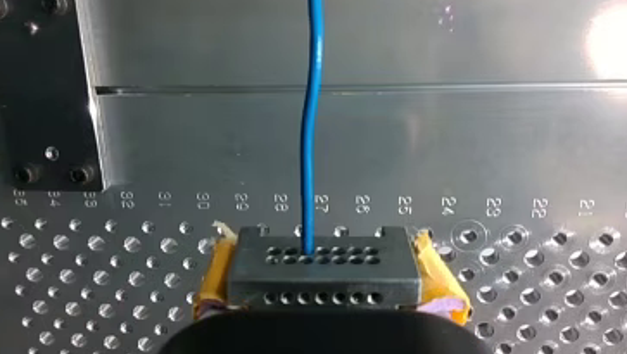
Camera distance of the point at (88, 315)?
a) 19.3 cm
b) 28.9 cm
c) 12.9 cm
b)
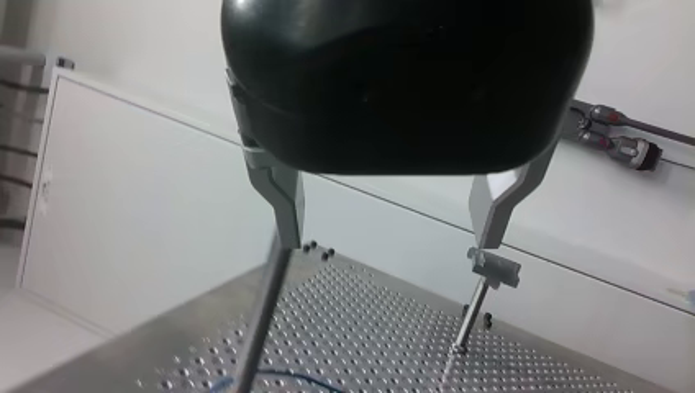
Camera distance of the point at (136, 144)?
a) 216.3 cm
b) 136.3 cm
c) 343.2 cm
b)
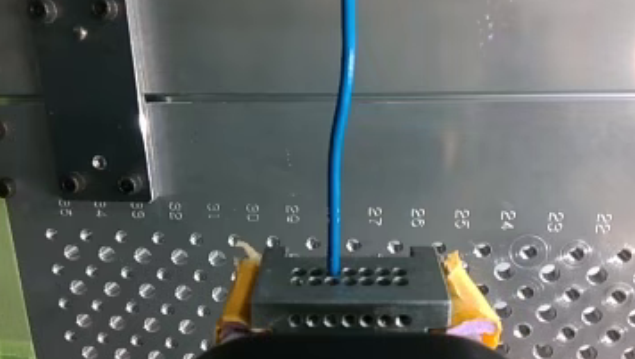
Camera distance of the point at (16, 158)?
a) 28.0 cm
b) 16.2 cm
a)
